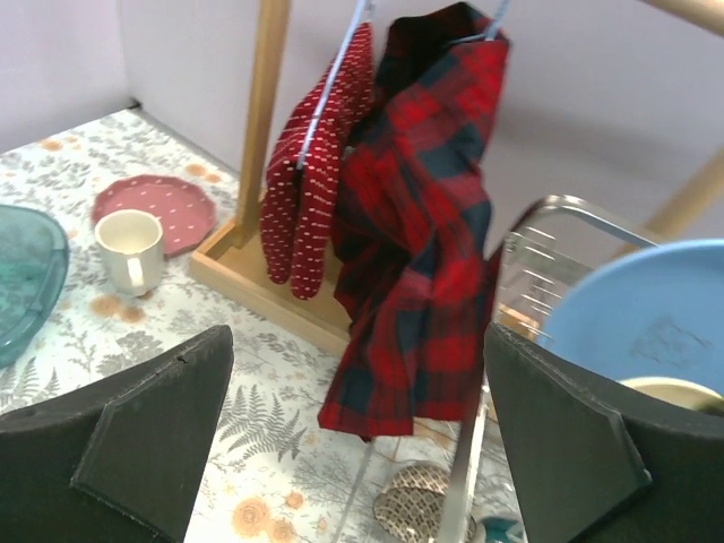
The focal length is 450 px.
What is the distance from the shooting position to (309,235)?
461mm

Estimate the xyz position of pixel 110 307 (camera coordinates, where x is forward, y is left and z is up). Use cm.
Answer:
(65.1, 37.2, -4.5)

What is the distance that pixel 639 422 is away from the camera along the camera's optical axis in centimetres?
6.8

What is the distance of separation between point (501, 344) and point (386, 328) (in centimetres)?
27.5

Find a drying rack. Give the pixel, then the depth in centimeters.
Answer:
(568, 203), 39.1 centimeters

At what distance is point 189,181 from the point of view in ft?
2.834

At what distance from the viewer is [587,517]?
0.081 m

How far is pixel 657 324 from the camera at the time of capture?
12.38 inches

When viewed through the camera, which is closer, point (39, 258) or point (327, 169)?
point (327, 169)

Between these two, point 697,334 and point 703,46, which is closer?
point 697,334

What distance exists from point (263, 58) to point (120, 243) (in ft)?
1.078

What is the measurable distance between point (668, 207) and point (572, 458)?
0.527 metres

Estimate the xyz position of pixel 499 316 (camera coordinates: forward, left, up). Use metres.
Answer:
(0.340, -0.105, -0.030)

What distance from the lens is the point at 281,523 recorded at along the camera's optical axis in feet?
1.754

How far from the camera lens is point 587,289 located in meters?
0.298

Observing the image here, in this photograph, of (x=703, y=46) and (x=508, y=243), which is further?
(x=703, y=46)

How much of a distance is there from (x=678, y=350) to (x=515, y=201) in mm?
435

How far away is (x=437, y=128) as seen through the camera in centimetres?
43.3
